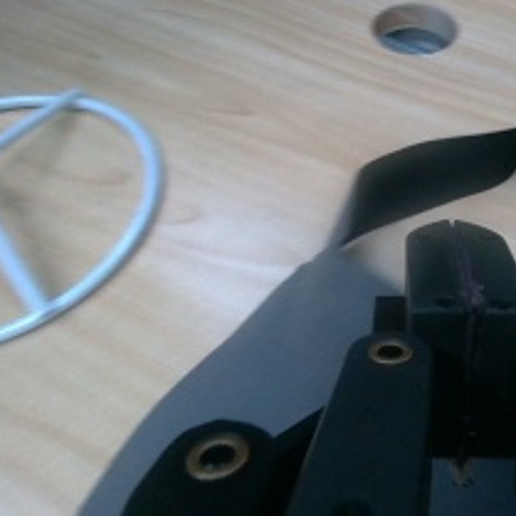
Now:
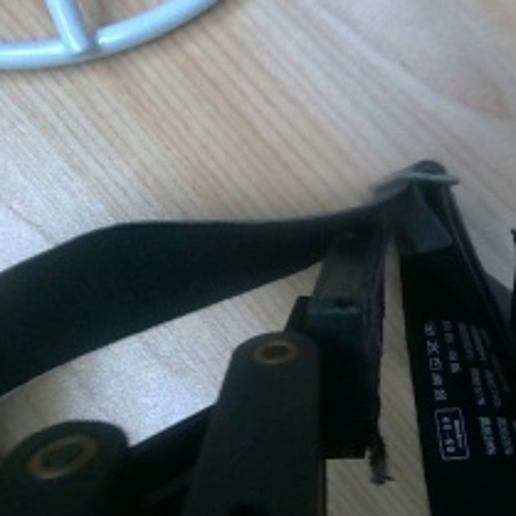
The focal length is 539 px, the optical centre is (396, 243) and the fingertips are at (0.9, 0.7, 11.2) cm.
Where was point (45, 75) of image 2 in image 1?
[23, 337]
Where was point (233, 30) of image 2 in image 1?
[135, 273]
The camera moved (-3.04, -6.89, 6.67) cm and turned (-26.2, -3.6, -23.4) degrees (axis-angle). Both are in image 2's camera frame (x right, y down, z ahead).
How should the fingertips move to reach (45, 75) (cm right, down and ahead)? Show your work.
In image 1: (23, 337)
Lens distortion: small
Corrected for the turn = (23, 337) rotated by (26.2, 3.6, 23.4) degrees = (85, -68)
Shift in y = -68 - 75 = -143 px
Pixels from centre = -68 - 243 = -311 px
Depth = (focal length * move down - pixels from centre * move ahead) / shift = (539 * (-6.89) - (-311) * 6.67) / (-143) = (-3713.71 - (-2074.37)) / (-143) = -1639.34 / (-143) = 11.5 cm
Right of the camera = (x - centre x) * depth / focal length = (45 - 396) * 11.5 / 539 = -7.5 cm
Down from the camera = (y - centre y) * depth / focal length = (75 - 243) * 11.5 / 539 = -3.6 cm
Offset = (right, down, depth) - fingertips = (-7.5, -3.6, 11.5) - (0.9, 0.7, 11.2) = (-8.4, -4.3, 0.3) cm
Would the fingertips close on that exact spot? no
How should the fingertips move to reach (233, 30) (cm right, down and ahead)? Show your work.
In image 1: (135, 273)
Lens distortion: small
Corrected for the turn = (135, 273) rotated by (26.2, 3.6, 23.4) degrees = (208, -92)
Shift in y = -92 - 30 = -122 px
Pixels from centre = -92 - 243 = -335 px
Depth = (focal length * move down - pixels from centre * move ahead) / shift = (539 * (-6.89) - (-335) * 6.67) / (-122) = (-3713.71 - (-2234.45)) / (-122) = -1479.26 / (-122) = 12.1 cm
Right of the camera = (x - centre x) * depth / focal length = (233 - 396) * 12.1 / 539 = -3.7 cm
Down from the camera = (y - centre y) * depth / focal length = (30 - 243) * 12.1 / 539 = -4.8 cm
Offset = (right, down, depth) - fingertips = (-3.7, -4.8, 12.1) - (0.9, 0.7, 11.2) = (-4.6, -5.5, 0.9) cm
Would the fingertips close on that exact spot? no
